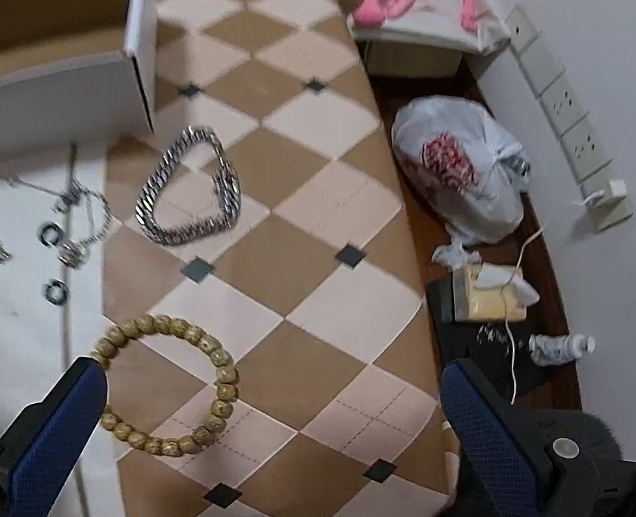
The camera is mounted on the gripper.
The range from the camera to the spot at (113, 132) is 21.1cm.
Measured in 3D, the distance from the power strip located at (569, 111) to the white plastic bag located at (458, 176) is 25.8cm.
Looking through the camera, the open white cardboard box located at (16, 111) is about 16.2cm away.
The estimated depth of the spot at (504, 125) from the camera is 74.4cm.
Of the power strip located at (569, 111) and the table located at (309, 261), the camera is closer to the table.
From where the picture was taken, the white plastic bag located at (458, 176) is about 59.9cm away.
